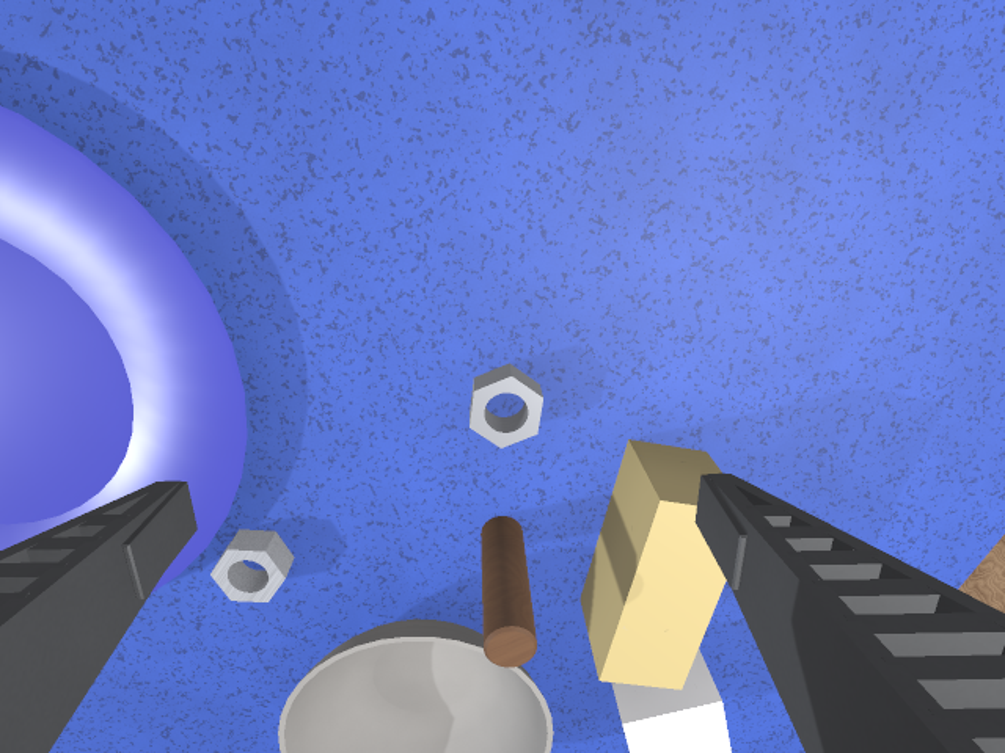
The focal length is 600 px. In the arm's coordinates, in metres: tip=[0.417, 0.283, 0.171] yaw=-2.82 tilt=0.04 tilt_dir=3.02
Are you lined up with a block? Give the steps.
Block: at (652, 570)
Going straight down, the gripper lands at: (460, 294)
Gap right in the picture ≈ 0.082 m
Gap up in the picture ≈ -0.112 m
Picture right, in the arm's axes = (cos(yaw), sin(yaw)) = (cos(-2.82), sin(-2.82)) = (-0.949, -0.316)
Picture up, in the arm's axes = (-sin(yaw), cos(yaw)) = (0.316, -0.949)
Move = gap right × picture right + gap up × picture up = 0.082 × (-0.949, -0.316) + (-0.112) × (0.316, -0.949) = (-0.113, 0.080) m
Target = tip + move = (0.417, 0.283) + (-0.113, 0.080) = (0.304, 0.363) m
Distance to move = √((-0.113)² + 0.080²) = 0.138 m
Lined up (within 0.02 m)? 0.138 ≥ 0.02, so no
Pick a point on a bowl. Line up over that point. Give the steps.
Bowl: at (415, 697)
Going straight down, the gripper lands at: (460, 294)
Gap right in the picture ≈ -0.034 m
Gap up in the picture ≈ -0.242 m
Picture right, in the arm's axes = (cos(yaw), sin(yaw)) = (cos(-2.82), sin(-2.82)) = (-0.949, -0.316)
Picture up, in the arm's axes = (-sin(yaw), cos(yaw)) = (0.316, -0.949)
Move = gap right × picture right + gap up × picture up = -0.034 × (-0.949, -0.316) + (-0.242) × (0.316, -0.949) = (-0.044, 0.240) m
Target = tip + move = (0.417, 0.283) + (-0.044, 0.240) = (0.373, 0.523) m
Distance to move = √((-0.044)² + 0.240²) = 0.244 m
Lined up to begin with (within 0.02 m)? 0.244 ≥ 0.02, so no
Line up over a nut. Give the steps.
Nut: at (511, 424)
Going straight down, the gripper lands at: (460, 294)
Gap right in the picture ≈ 0.023 m
Gap up in the picture ≈ -0.061 m
Picture right, in the arm's axes = (cos(yaw), sin(yaw)) = (cos(-2.82), sin(-2.82)) = (-0.949, -0.316)
Picture up, in the arm's axes = (-sin(yaw), cos(yaw)) = (0.316, -0.949)
Move = gap right × picture right + gap up × picture up = 0.023 × (-0.949, -0.316) + (-0.061) × (0.316, -0.949) = (-0.041, 0.051) m
Target = tip + move = (0.417, 0.283) + (-0.041, 0.051) = (0.376, 0.334) m
Distance to move = √((-0.041)² + 0.051²) = 0.065 m
Lined up to begin with (within 0.02 m)? 0.065 ≥ 0.02, so no
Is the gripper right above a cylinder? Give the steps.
Cylinder: at (506, 595)
Going straight down, the gripper lands at: (460, 294)
Gap right in the picture ≈ 0.017 m
Gap up in the picture ≈ -0.119 m
Picture right, in the arm's axes = (cos(yaw), sin(yaw)) = (cos(-2.82), sin(-2.82)) = (-0.949, -0.316)
Picture up, in the arm's axes = (-sin(yaw), cos(yaw)) = (0.316, -0.949)
Move = gap right × picture right + gap up × picture up = 0.017 × (-0.949, -0.316) + (-0.119) × (0.316, -0.949) = (-0.054, 0.108) m
Target = tip + move = (0.417, 0.283) + (-0.054, 0.108) = (0.363, 0.391) m
Distance to move = √((-0.054)² + 0.108²) = 0.121 m
Lined up (within 0.02 m)? 0.121 ≥ 0.02, so no
